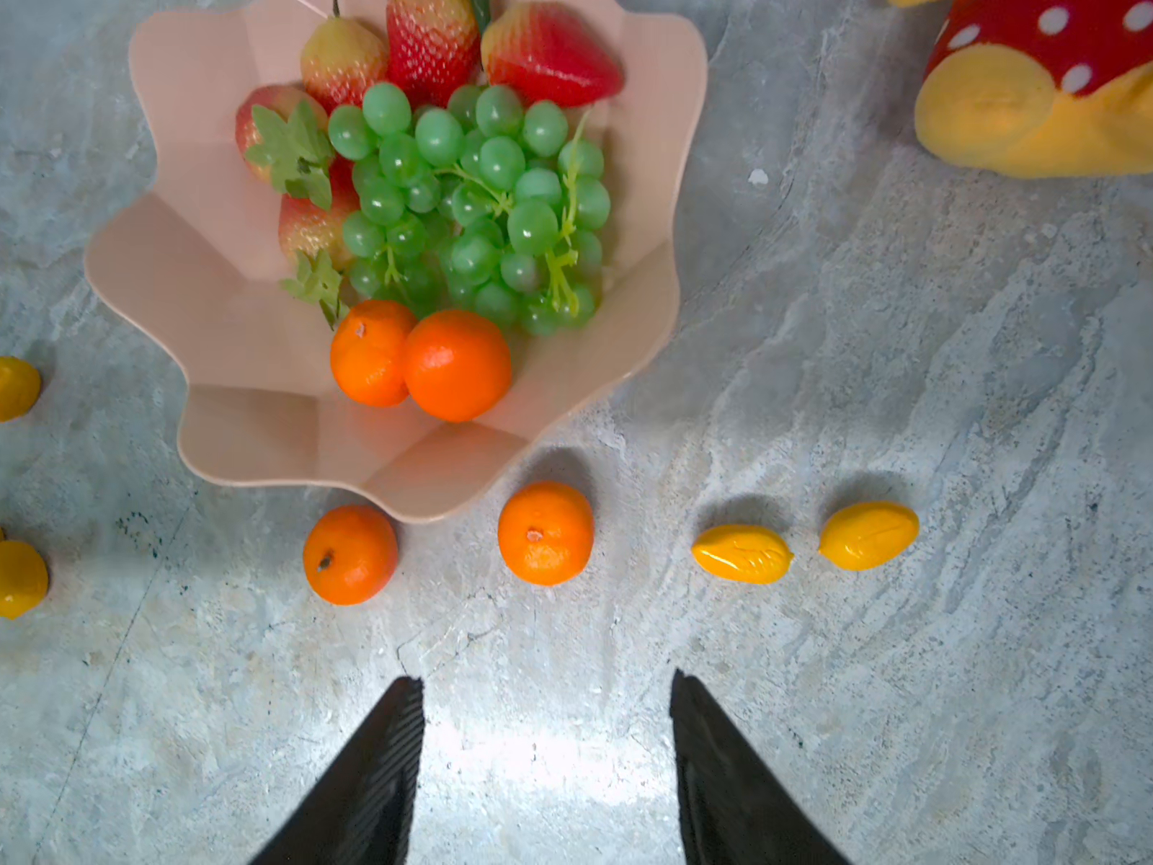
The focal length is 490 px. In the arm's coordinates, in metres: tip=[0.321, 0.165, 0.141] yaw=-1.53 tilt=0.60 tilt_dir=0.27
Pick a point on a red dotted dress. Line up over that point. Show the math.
Red dotted dress: pixel (1082, 41)
Where the gripper would land: (582, 577)
Gap right in the image: about 0.174 m
Gap up in the image: about 0.179 m
Image right, in the arm's axes = (cos(yaw), sin(yaw)) = (cos(-1.53), sin(-1.53)) = (0.041, -0.999)
Image up, in the arm's axes = (-sin(yaw), cos(yaw)) = (0.999, 0.041)
Move = gap right * image right + gap up * image up = 0.174 * (0.041, -0.999) + 0.179 * (0.999, 0.041) = (0.186, -0.166) m
New position = tip + move = (0.321, 0.165) + (0.186, -0.166) = (0.507, -0.001) m
Distance to move = sqrt(0.186^2 + (-0.166)^2) = 0.249 m
Lined up already (within 0.02 m)? 0.249 >= 0.02, so no
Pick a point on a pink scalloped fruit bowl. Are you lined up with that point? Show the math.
Pink scalloped fruit bowl: pixel (249, 427)
Where the gripper would land: (582, 577)
Gap right in the image: about -0.130 m
Gap up in the image: about 0.062 m
Image right, in the arm's axes = (cos(yaw), sin(yaw)) = (cos(-1.53), sin(-1.53)) = (0.041, -0.999)
Image up, in the arm's axes = (-sin(yaw), cos(yaw)) = (0.999, 0.041)
Move = gap right * image right + gap up * image up = -0.130 * (0.041, -0.999) + 0.062 * (0.999, 0.041) = (0.057, 0.132) m
New position = tip + move = (0.321, 0.165) + (0.057, 0.132) = (0.378, 0.297) m
Distance to move = sqrt(0.057^2 + 0.132^2) = 0.144 m
Lined up (within 0.02 m)? 0.144 >= 0.02, so no
